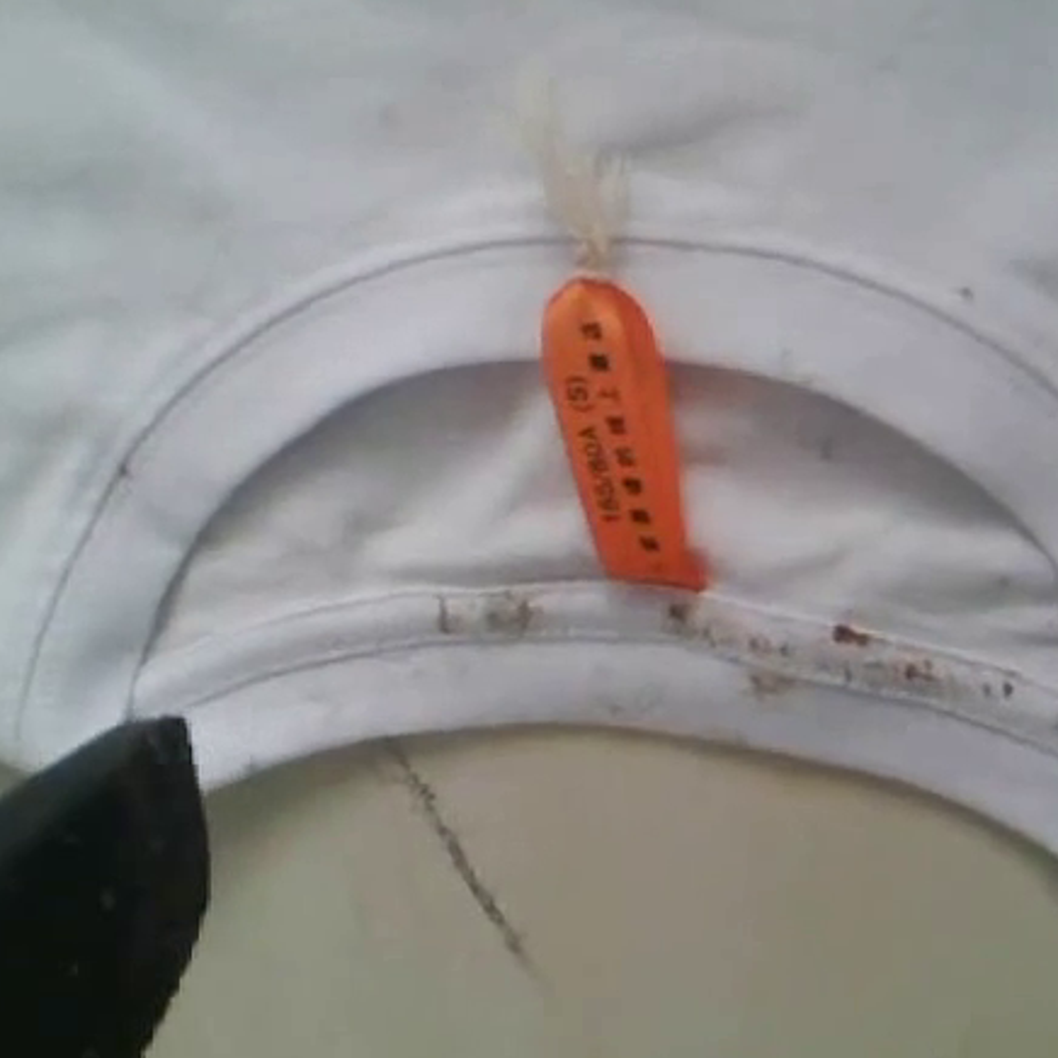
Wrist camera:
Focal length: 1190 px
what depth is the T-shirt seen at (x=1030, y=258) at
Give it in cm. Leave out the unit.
17.3

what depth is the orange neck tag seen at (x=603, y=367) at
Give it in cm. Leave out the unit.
17.7

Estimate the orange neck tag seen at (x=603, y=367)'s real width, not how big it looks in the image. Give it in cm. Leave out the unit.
1.6

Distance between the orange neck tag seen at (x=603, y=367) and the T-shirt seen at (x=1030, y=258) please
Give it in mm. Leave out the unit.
64

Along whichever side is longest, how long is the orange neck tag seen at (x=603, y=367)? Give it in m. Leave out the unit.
0.051

